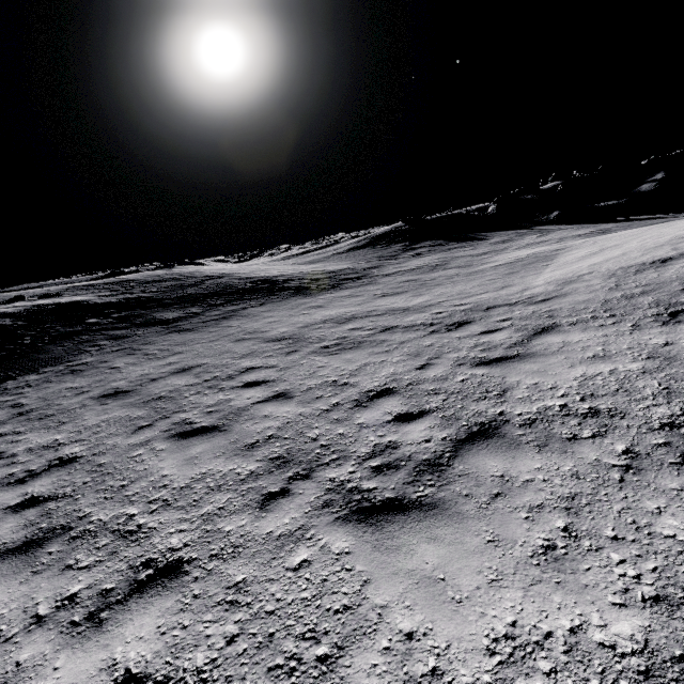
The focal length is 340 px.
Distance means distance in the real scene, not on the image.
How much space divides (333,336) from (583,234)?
1825 cm

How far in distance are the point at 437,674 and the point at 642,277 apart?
10224 millimetres

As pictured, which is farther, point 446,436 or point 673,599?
point 446,436

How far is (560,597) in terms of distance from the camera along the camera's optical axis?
8.05 feet

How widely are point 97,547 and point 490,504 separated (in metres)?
4.39

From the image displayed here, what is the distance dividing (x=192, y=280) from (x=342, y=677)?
1001 inches

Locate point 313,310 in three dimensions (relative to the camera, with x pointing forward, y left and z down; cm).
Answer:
(1426, 118, -131)

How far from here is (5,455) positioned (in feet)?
22.1

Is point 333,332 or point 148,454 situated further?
point 333,332

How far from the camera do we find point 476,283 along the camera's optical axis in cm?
1355

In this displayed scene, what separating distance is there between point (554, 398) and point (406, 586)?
3.42 m

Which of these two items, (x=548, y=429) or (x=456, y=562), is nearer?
(x=456, y=562)

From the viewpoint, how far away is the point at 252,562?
3338 millimetres

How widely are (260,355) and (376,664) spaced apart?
8.27 meters

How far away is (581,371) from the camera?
5.34 meters

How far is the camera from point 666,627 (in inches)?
85.0

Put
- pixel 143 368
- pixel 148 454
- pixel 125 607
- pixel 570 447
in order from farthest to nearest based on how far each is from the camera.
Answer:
pixel 143 368, pixel 148 454, pixel 570 447, pixel 125 607

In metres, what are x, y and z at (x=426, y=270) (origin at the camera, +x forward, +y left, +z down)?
(18.77, -4.66, -3.90)

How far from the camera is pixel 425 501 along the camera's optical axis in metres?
3.62

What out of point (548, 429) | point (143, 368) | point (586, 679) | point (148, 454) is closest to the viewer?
point (586, 679)

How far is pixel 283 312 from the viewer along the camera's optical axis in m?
14.8

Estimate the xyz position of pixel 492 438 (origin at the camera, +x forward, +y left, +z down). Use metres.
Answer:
(4.32, -1.90, 1.22)

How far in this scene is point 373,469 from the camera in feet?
14.2
